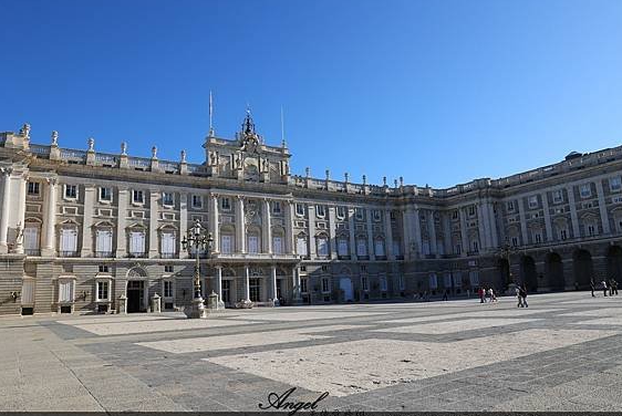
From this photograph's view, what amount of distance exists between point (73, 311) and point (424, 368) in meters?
44.3

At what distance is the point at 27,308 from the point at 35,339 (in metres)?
29.3

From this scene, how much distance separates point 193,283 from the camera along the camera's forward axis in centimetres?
5095

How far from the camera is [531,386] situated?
6.43 metres

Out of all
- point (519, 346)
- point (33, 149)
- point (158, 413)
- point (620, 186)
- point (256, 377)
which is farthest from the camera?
point (620, 186)

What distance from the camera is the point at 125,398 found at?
6.51 metres

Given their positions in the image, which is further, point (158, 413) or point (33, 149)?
point (33, 149)

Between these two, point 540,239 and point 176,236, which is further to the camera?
point 540,239

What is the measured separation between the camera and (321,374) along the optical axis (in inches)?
313

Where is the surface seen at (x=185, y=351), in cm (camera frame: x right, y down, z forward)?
(-329, 376, 1208)

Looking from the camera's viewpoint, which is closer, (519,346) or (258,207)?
(519,346)

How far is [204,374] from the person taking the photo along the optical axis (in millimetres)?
8388

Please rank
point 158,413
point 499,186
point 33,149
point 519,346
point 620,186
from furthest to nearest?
point 499,186 → point 620,186 → point 33,149 → point 519,346 → point 158,413

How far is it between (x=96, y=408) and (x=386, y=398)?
379cm

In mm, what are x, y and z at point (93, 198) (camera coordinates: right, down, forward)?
(-22375, -962, 47507)

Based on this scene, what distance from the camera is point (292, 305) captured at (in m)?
54.4

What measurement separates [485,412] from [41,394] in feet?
20.7

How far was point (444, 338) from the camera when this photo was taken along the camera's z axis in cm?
1253

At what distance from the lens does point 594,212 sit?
55.6m

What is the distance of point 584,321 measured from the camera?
601 inches

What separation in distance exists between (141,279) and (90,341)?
34442 mm

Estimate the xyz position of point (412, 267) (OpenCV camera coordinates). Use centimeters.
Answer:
(1471, 861, 6701)

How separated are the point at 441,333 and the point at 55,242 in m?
42.4
